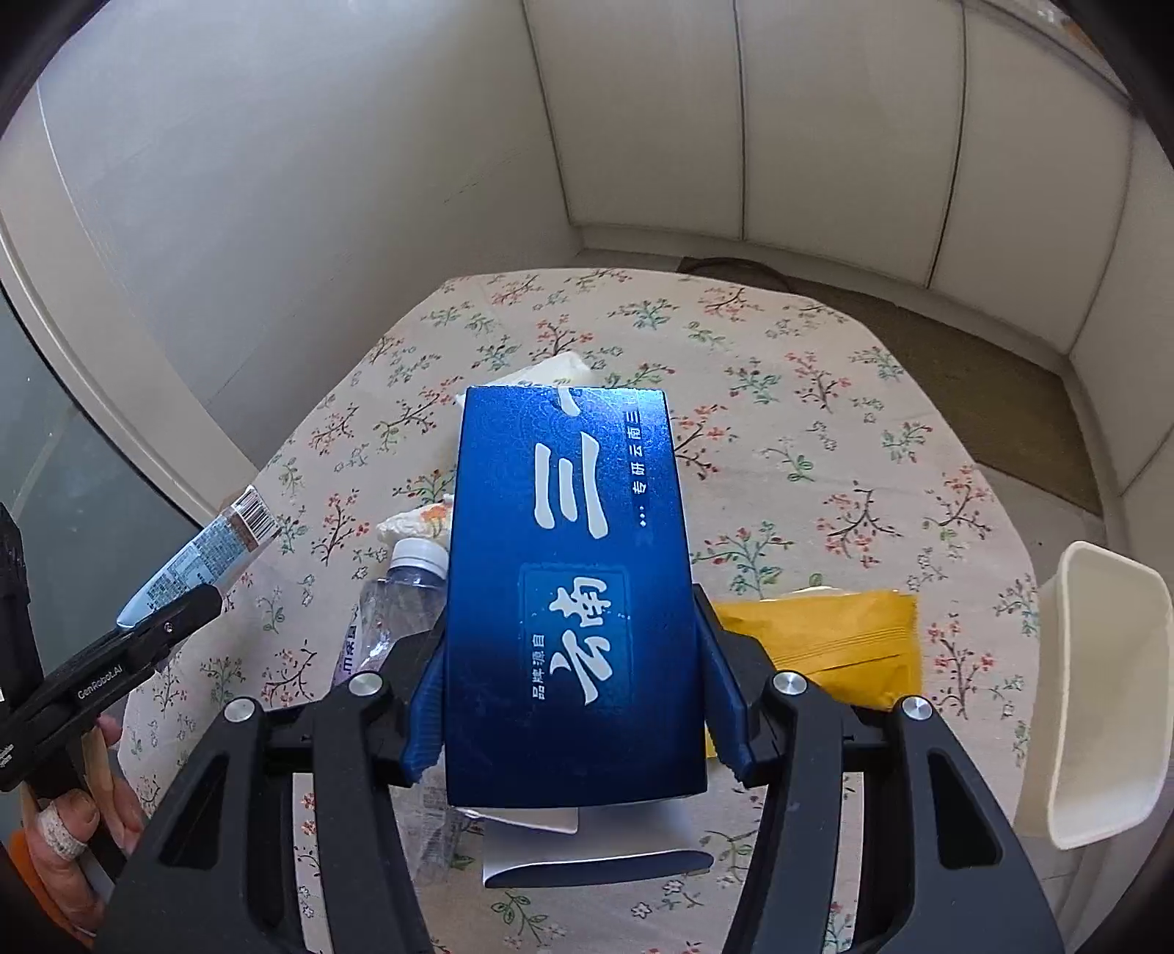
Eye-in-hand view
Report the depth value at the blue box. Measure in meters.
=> 0.090
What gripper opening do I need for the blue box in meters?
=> 0.055
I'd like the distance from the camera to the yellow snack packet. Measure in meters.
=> 0.173
